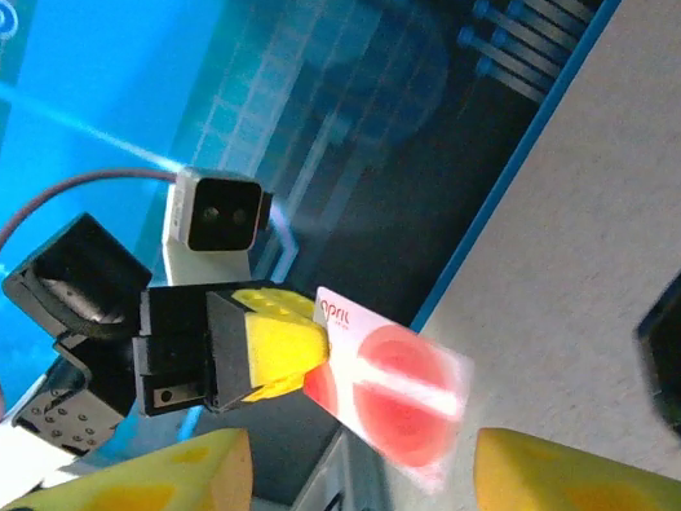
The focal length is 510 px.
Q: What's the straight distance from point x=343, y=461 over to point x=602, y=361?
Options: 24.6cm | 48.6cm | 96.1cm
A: 48.6cm
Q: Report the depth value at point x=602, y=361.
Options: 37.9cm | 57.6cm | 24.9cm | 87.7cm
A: 37.9cm
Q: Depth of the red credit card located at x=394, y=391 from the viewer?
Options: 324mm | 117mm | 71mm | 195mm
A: 195mm
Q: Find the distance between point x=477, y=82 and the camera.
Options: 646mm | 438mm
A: 646mm
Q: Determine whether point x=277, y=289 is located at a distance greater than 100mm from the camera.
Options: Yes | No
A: Yes
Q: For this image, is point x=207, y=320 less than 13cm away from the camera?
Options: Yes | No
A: No
